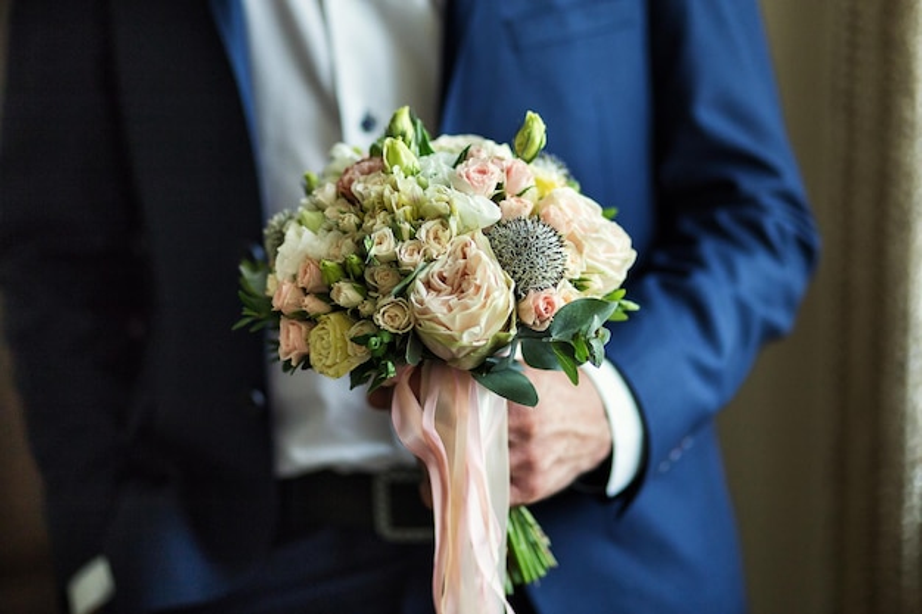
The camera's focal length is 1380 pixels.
closer to viewer the thistle flower at (x=529, y=253) vs the belt buckle at (x=392, y=505) ... the thistle flower
gripper opening for the cream rose at (x=464, y=304) ... 6.4 centimeters
breadth of the thistle flower at (x=529, y=253) ... 4.1 centimeters
the cream rose at (x=464, y=304) camera range ... 65.1 centimeters
